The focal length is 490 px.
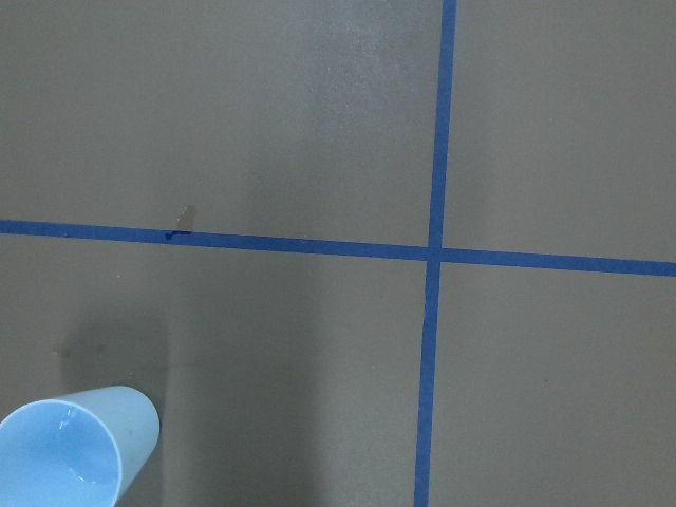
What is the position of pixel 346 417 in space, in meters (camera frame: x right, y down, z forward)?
(0.006, 0.117, 0.342)

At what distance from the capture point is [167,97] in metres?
0.354

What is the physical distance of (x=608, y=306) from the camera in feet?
1.123

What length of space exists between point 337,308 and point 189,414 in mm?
128

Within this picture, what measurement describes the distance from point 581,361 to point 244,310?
24.0cm

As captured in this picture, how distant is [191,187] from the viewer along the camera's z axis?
351 mm

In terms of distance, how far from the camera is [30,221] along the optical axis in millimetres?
352

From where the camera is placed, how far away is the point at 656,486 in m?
0.337

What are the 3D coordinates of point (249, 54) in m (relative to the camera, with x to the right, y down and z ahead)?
(-0.064, -0.144, 0.354)

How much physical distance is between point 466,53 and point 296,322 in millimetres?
229

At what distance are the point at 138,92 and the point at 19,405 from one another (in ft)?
0.790

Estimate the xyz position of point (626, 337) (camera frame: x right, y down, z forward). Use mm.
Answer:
(202, 60, 341)

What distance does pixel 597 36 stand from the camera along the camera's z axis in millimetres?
350

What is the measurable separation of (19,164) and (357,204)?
24.8 centimetres

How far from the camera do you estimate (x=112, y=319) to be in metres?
0.348

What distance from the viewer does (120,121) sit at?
354mm

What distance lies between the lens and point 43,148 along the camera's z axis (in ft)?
1.161

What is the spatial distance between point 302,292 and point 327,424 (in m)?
0.094
